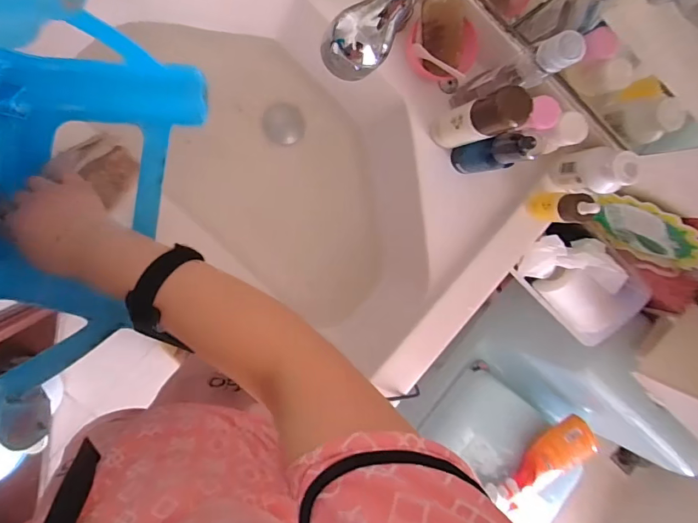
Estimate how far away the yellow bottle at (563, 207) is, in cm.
51.2
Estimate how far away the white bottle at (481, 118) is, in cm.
47.2
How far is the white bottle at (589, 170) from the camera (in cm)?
51.0
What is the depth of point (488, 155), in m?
0.476
